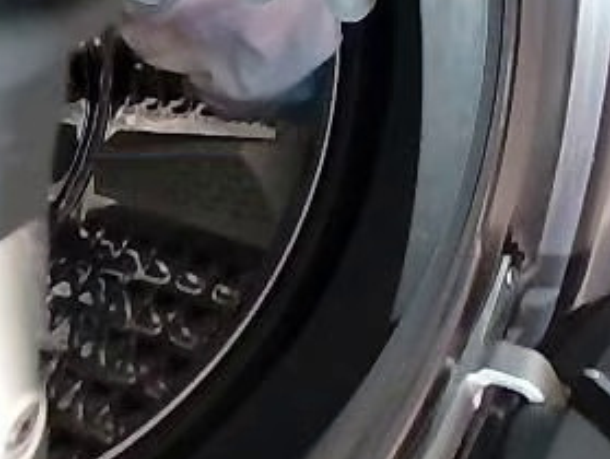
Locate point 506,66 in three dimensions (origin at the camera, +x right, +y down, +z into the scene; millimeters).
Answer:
(75, -62, 261)

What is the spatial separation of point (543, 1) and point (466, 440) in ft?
0.521

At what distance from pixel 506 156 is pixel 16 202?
234mm

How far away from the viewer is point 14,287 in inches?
2.71

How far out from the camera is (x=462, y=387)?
25.6cm

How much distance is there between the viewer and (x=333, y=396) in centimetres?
28.8

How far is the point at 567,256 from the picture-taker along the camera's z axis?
11.59 inches

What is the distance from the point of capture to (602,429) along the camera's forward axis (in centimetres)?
24.9

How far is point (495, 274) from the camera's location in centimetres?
27.8

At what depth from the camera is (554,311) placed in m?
0.290

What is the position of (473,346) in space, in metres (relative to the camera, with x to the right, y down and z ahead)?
(0.062, 0.043, 0.264)

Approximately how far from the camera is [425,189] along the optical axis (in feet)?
0.956

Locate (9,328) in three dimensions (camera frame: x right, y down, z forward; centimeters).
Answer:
(-3.1, 1.0, 7.1)

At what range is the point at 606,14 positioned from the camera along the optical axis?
0.257m
